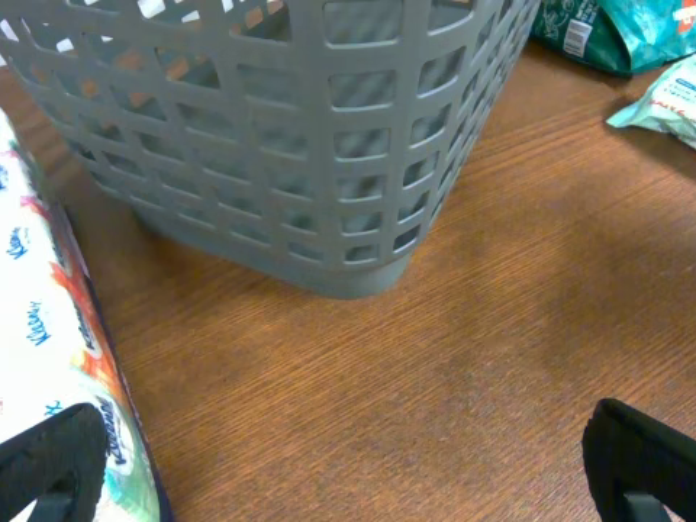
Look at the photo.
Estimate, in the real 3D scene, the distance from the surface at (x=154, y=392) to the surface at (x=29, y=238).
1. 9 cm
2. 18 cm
1.

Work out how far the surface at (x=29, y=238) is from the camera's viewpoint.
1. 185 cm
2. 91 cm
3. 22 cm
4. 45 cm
3.

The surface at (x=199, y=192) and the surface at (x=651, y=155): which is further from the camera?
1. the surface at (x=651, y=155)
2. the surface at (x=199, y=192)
1.

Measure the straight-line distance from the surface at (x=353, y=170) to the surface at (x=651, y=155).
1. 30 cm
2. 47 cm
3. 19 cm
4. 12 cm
1.

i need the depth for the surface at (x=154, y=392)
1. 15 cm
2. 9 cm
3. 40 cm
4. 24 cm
4.

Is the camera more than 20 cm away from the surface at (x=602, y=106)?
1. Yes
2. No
1.

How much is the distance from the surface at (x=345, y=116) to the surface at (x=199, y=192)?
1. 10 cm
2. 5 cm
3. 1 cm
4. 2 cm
1.

